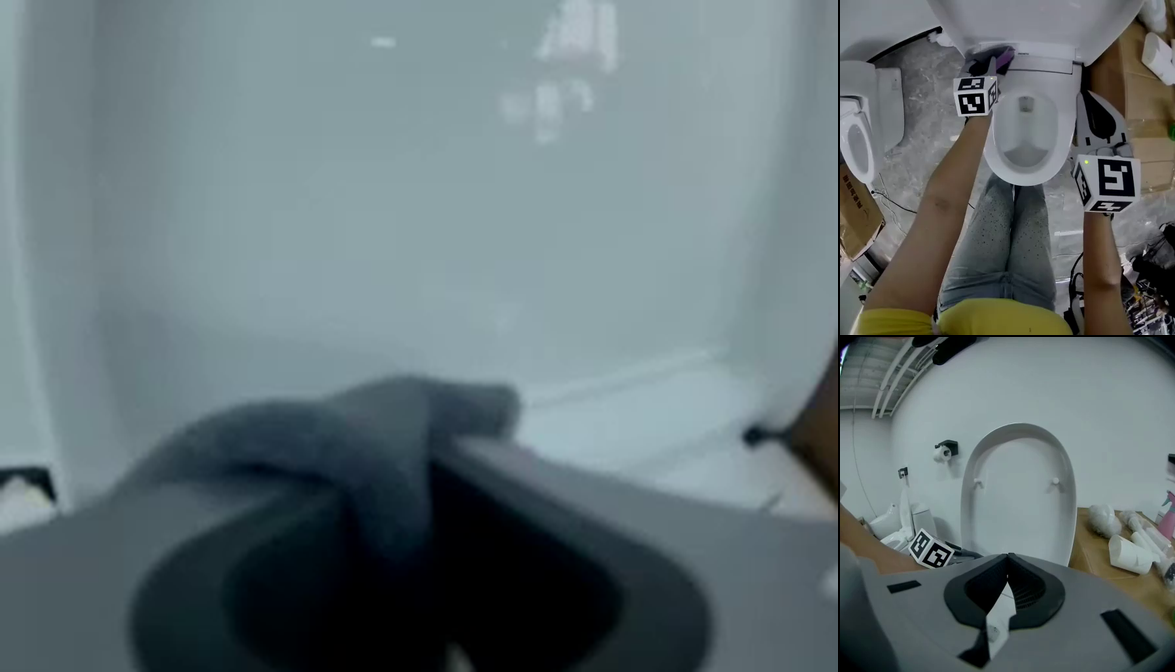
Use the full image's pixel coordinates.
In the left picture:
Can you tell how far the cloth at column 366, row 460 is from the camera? 90 millimetres
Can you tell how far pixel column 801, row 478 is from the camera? 226 millimetres
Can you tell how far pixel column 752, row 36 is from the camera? 180 millimetres
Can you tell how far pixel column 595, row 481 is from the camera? 86 millimetres
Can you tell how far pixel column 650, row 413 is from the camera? 248 millimetres
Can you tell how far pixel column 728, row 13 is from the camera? 169 millimetres
